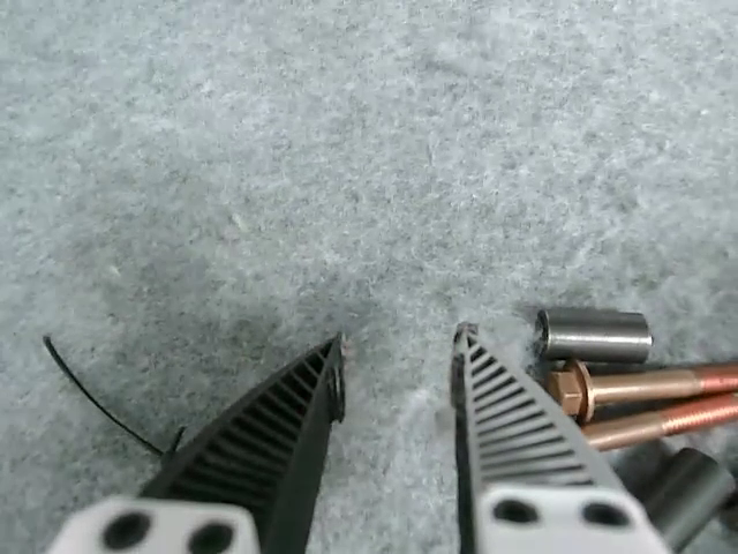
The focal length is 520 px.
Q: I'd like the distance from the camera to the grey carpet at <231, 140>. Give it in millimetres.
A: 232mm
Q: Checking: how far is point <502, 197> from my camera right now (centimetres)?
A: 21.0cm
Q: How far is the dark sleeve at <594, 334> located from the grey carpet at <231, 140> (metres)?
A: 0.168m
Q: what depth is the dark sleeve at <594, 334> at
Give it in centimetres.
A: 16.8cm
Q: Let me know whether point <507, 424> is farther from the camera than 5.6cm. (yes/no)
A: yes
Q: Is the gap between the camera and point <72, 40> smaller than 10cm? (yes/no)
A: no
